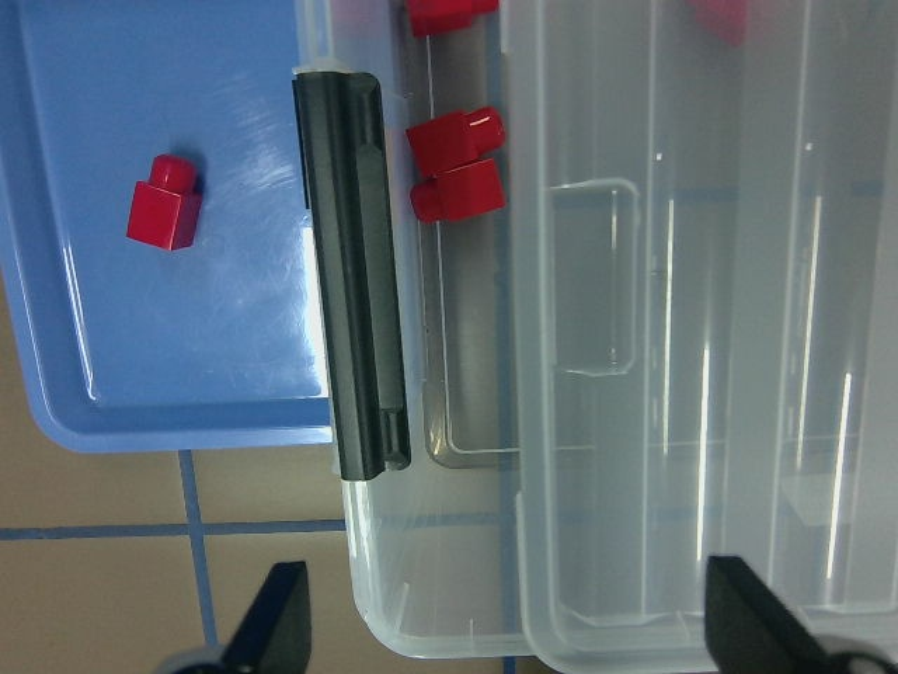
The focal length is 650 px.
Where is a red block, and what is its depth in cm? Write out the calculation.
Location: (163, 216)
Opposite edges: (157, 246), (175, 156)
Span in pixels = sqrt((175 - 157)^2 + (246 - 156)^2) = 92 px
Physical span: about 5.7 cm
Distance = focal length * physical span / span in pixels = 650 * 5.7 / 92 = 40.3 cm
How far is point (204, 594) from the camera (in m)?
0.498
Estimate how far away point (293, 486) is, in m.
0.475
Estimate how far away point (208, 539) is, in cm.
48.7
